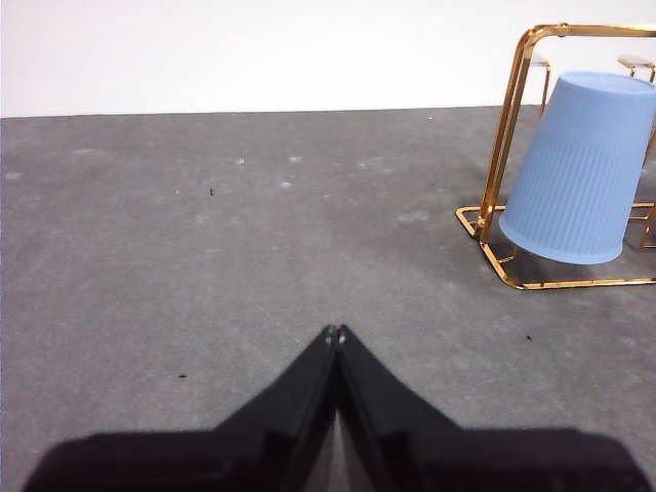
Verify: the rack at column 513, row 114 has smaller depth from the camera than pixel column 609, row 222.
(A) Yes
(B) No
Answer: (B)
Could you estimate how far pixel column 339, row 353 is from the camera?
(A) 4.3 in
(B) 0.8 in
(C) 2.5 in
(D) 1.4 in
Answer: (A)
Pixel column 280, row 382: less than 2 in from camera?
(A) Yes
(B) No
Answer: (B)
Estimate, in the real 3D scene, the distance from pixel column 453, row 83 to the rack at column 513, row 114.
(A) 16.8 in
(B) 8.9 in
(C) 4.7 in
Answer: (A)
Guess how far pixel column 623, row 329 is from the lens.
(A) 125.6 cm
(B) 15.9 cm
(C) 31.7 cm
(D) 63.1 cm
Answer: (C)
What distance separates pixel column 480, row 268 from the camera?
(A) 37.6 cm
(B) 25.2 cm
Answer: (A)
